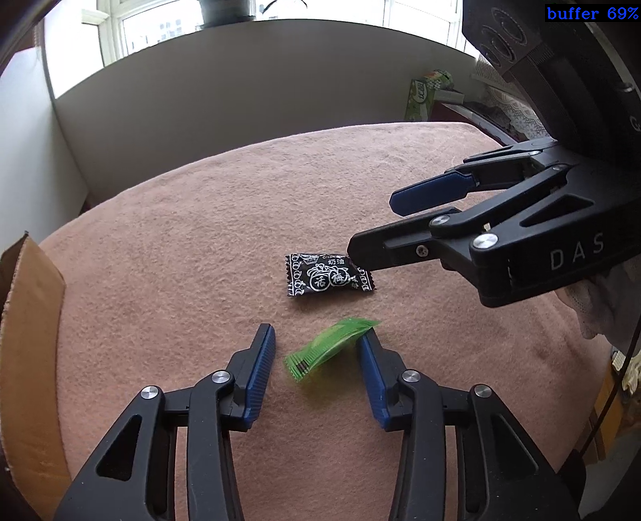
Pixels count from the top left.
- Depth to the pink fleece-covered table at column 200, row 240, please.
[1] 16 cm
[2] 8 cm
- 1
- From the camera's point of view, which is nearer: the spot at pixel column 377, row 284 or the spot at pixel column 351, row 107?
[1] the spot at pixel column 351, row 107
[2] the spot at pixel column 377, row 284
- 2
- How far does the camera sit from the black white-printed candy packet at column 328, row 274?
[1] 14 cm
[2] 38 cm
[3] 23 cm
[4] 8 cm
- 1
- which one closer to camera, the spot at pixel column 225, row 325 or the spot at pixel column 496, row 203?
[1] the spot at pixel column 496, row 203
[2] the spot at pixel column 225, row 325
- 1
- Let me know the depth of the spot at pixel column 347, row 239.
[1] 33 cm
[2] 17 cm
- 2
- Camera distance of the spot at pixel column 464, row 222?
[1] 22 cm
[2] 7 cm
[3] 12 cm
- 2
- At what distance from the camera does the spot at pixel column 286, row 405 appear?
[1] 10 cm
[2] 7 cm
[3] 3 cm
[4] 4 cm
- 1
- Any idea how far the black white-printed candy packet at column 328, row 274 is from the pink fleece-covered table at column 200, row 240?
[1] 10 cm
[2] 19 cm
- 1
